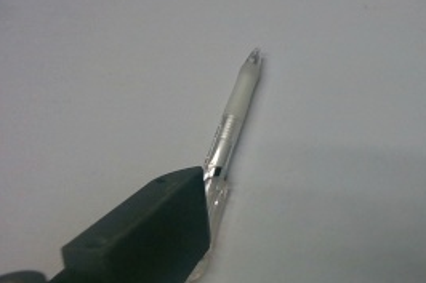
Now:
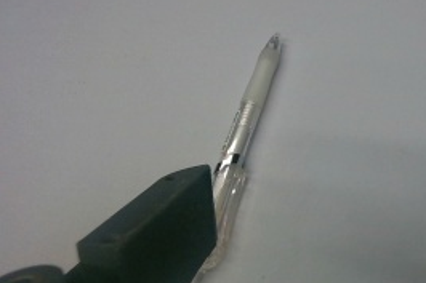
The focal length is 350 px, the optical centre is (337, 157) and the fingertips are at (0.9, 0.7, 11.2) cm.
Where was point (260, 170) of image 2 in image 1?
[242, 181]
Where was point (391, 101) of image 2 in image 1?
[373, 110]
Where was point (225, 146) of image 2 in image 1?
[207, 159]
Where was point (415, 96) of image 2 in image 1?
[397, 104]
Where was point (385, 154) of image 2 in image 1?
[369, 161]
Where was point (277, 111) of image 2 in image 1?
[259, 123]
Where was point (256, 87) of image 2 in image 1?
[236, 101]
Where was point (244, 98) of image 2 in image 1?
[225, 112]
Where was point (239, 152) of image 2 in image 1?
[221, 165]
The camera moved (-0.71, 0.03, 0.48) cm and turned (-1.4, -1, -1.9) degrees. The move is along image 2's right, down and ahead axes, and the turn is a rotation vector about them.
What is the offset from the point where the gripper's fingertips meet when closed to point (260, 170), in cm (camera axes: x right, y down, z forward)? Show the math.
In image 1: (242, 181)
Lens distortion: small
Corrected for the turn = (242, 181) rotated by (1.4, 1, 1.9) degrees = (248, 169)
Disparity in x = 248 − 260 = -12 px
Pixels from centre = 248 − 337 = -89 px
Depth = (focal length × move right − pixels from centre × move ahead) ÷ disparity = (350 × (-0.71) − (-89) × 0.48) ÷ (-12) = (-248.5 − (-42.72)) ÷ (-12) = -205.78 ÷ (-12) = 17.1 cm
Right of the camera = (x − centre x) × depth ÷ focal length = (260 − 337) × 17.1 ÷ 350 = -3.8 cm
Down from the camera = (y − centre y) × depth ÷ focal length = (170 − 157) × 17.1 ÷ 350 = 0.6 cm
Offset = (right, down, depth) − fingertips = (-3.8, 0.6, 17.1) − (0.9, 0.7, 11.2) = (-4.7, -0.1, 5.9) cm
Between the fingers? no
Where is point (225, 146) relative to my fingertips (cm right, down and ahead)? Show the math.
In image 1: (207, 159)
Lens distortion: small
Corrected for the turn = (207, 159) rotated by (1.4, 1, 1.9) degrees = (214, 146)
Disparity in x = 214 − 225 = -11 px
Pixels from centre = 214 − 337 = -123 px
Depth = (focal length × move right − pixels from centre × move ahead) ÷ disparity = (350 × (-0.71) − (-123) × 0.48) ÷ (-11) = (-248.5 − (-59.04)) ÷ (-11) = -189.46 ÷ (-11) = 17.2 cm
Right of the camera = (x − centre x) × depth ÷ focal length = (225 − 337) × 17.2 ÷ 350 = -5.5 cm
Down from the camera = (y − centre y) × depth ÷ focal length = (146 − 157) × 17.2 ÷ 350 = -0.5 cm
Offset = (right, down, depth) − fingertips = (-5.5, -0.5, 17.2) − (0.9, 0.7, 11.2) = (-6.4, -1.2, 6.0) cm
Between the fingers? no
